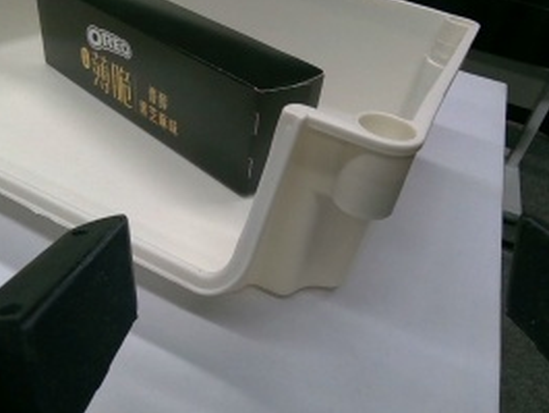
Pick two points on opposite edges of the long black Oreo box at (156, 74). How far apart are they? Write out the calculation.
Real size ≈ 6.8 cm
Edge pixels: (134, 121), (189, 10)
Size in the image = √((189 - 134)² + (121 - 10)²) = 124 px
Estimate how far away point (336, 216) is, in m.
0.144
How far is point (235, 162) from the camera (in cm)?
21.1
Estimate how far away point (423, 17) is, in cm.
26.4
